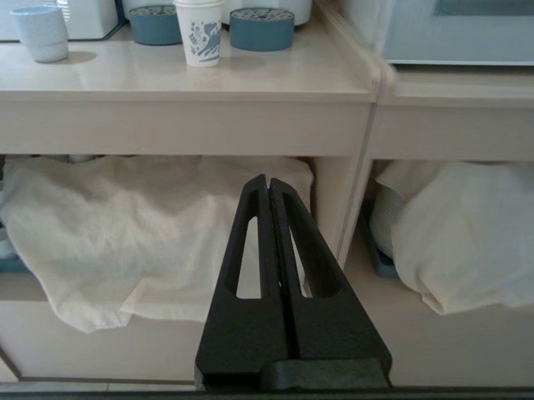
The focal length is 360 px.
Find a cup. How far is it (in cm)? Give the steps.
Pixel: (198, 34)
Opposite edges: (180, 33), (221, 33)
Apparent size = 221 − 180 = 41 px
True size ≈ 6.2 cm
Distance = focal length × true size ÷ apparent size = 360 × 6.2 ÷ 41 = 54.4 cm
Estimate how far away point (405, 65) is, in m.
0.57
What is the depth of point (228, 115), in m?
0.52
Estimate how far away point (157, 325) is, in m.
0.85
